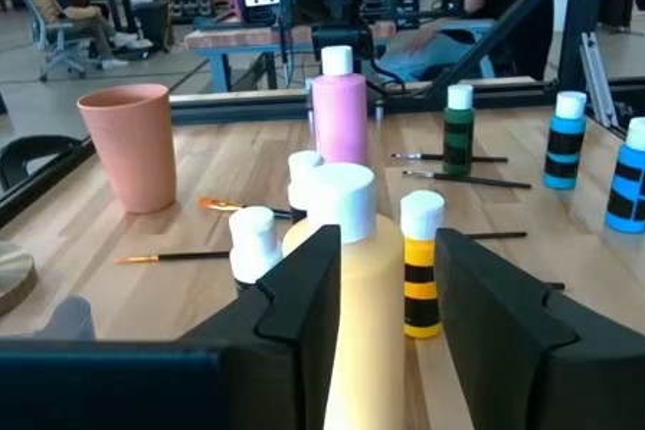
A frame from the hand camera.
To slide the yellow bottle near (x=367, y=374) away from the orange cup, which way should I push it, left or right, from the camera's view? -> right
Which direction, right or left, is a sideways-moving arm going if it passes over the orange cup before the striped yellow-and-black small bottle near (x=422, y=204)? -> right
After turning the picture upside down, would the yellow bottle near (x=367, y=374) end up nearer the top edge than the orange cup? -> yes
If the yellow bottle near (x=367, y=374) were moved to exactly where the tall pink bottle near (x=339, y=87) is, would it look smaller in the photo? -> yes
